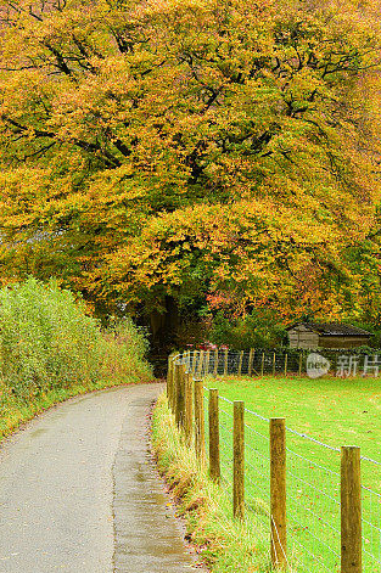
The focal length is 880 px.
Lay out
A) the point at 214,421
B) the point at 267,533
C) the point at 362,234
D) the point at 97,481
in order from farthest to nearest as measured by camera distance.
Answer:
the point at 362,234 > the point at 97,481 > the point at 214,421 > the point at 267,533

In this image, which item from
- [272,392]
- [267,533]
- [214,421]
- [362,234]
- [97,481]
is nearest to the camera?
[267,533]

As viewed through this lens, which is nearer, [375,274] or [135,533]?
[135,533]

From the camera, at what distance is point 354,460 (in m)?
5.13

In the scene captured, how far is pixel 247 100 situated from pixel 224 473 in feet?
78.2

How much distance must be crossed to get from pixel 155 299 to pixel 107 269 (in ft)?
14.7

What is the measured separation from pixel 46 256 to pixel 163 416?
19513mm

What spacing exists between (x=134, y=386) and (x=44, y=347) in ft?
33.3

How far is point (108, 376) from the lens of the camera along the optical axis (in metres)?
31.9

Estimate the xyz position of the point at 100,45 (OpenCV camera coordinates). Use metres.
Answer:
(-3.67, -9.75, 36.80)

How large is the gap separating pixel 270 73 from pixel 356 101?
13.1 feet

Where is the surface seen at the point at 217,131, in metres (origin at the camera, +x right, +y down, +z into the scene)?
(1.02, -5.87, 34.37)

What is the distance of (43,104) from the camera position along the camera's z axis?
36.6 m

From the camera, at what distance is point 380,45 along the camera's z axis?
3462 cm

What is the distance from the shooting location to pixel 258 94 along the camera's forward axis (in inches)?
1323

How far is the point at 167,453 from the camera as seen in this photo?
13877 mm

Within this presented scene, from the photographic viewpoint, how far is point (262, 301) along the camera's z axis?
37.9 m

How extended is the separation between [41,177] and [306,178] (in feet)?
34.9

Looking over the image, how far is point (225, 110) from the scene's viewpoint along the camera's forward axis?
34325 mm

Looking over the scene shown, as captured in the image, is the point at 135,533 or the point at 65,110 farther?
the point at 65,110

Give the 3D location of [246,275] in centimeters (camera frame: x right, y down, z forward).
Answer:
(206, -39, 3274)

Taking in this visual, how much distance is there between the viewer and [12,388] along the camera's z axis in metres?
19.5
